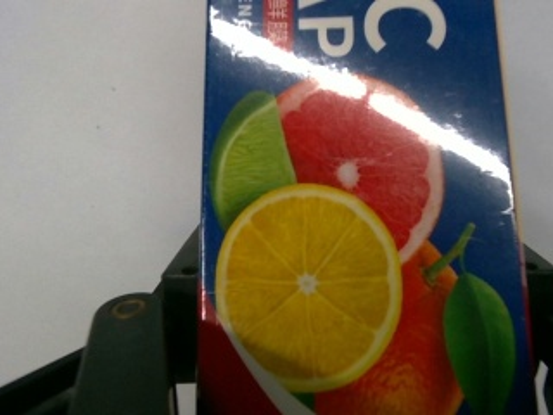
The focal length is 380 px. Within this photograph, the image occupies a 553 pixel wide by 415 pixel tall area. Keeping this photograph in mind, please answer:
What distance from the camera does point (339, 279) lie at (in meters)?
0.056

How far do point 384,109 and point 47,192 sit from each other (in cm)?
11.0

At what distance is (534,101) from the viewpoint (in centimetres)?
11.2

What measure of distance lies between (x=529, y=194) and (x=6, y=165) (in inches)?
6.43

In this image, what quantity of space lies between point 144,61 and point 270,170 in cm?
8.9

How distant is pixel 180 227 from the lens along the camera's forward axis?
117 millimetres

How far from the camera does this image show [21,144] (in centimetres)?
12.6

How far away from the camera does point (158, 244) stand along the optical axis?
11.7cm

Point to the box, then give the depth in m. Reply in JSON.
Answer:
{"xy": [351, 225], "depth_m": 0.057}

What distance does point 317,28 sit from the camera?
61 millimetres

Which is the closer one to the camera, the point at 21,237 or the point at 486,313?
the point at 486,313

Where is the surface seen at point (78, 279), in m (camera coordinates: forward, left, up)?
(0.119, 0.059, -0.022)

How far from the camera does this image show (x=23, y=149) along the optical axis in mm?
125

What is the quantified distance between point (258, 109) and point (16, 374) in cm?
11.3

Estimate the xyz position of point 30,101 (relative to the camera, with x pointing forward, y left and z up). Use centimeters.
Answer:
(12.7, 7.8, 3.4)

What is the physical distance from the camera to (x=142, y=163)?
12.1 cm

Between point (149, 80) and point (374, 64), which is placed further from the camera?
point (149, 80)
